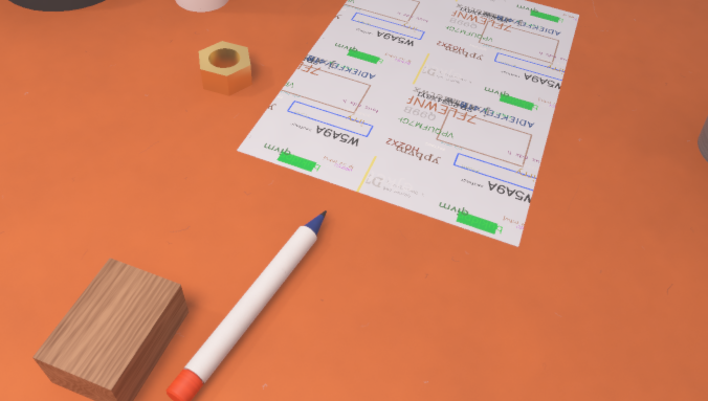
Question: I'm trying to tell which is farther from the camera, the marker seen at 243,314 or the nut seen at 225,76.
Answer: The nut.

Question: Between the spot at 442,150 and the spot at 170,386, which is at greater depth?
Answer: The spot at 442,150.

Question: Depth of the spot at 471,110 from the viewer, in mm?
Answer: 491 millimeters.

